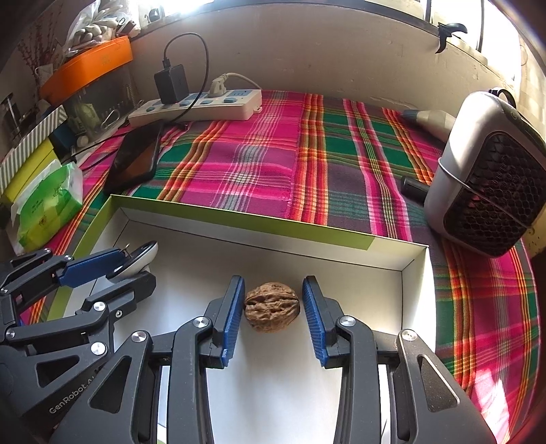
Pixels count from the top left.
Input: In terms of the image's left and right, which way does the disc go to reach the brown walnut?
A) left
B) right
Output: B)
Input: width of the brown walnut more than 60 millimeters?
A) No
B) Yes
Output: A)
